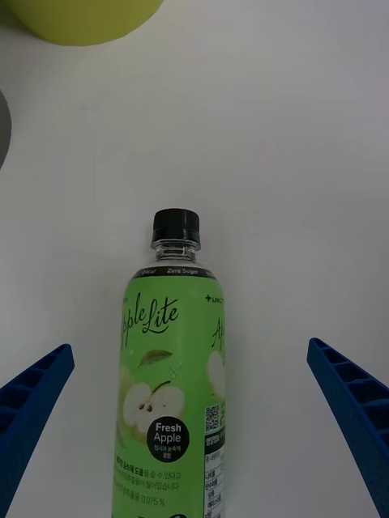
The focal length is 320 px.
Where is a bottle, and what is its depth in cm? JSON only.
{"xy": [170, 430], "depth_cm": 15.8}
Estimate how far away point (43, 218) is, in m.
0.25
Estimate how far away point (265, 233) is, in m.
0.24
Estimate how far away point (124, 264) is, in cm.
23.9
